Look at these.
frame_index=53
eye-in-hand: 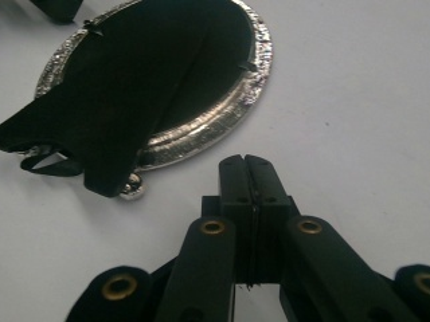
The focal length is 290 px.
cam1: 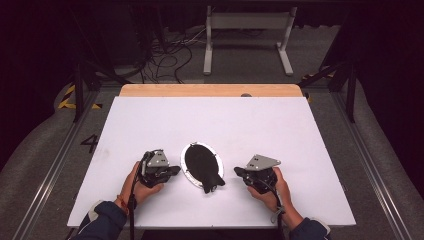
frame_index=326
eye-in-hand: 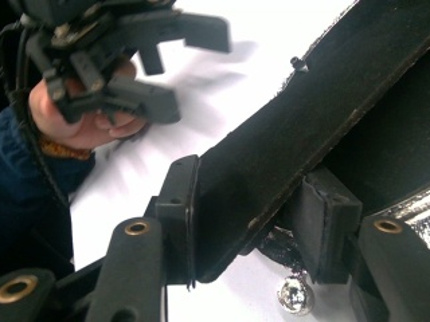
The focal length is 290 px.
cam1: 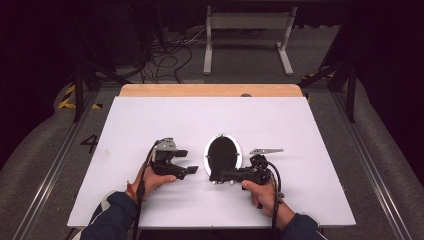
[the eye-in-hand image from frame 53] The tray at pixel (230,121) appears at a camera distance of 153 millimetres.
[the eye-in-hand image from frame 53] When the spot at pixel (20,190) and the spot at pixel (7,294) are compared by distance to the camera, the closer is the spot at pixel (7,294).
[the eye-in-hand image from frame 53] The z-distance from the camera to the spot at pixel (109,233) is 123 millimetres.
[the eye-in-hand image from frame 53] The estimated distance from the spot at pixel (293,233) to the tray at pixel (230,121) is 94 millimetres.
